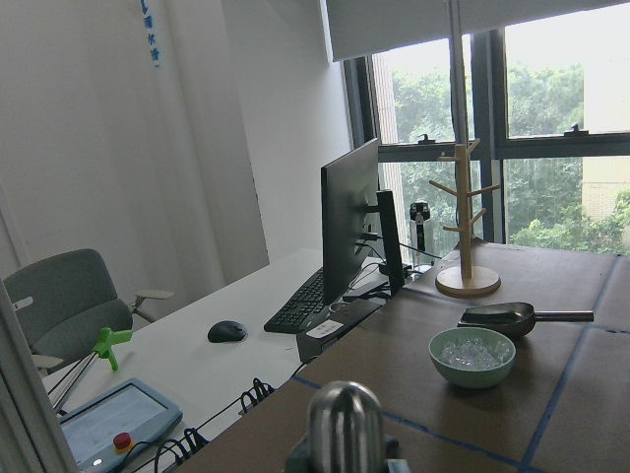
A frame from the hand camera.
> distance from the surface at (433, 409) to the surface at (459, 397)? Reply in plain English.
The distance from the surface at (433, 409) to the surface at (459, 397) is 54 mm.
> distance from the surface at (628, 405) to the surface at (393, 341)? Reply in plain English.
The distance from the surface at (628, 405) to the surface at (393, 341) is 432 mm.
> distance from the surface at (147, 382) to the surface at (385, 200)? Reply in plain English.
The distance from the surface at (147, 382) to the surface at (385, 200) is 765 mm.
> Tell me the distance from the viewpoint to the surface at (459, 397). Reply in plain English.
The surface at (459, 397) appears at a camera distance of 780 mm.
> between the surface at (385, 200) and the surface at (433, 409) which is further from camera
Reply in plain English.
In this photo, of the surface at (385, 200) and the surface at (433, 409), the more distant one is the surface at (385, 200).
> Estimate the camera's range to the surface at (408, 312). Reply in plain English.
The distance between the lens and the surface at (408, 312) is 1144 mm.
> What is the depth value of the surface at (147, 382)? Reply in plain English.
The camera sees the surface at (147, 382) at a depth of 1069 mm.
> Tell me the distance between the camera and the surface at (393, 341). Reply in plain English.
The camera is separated from the surface at (393, 341) by 1003 mm.
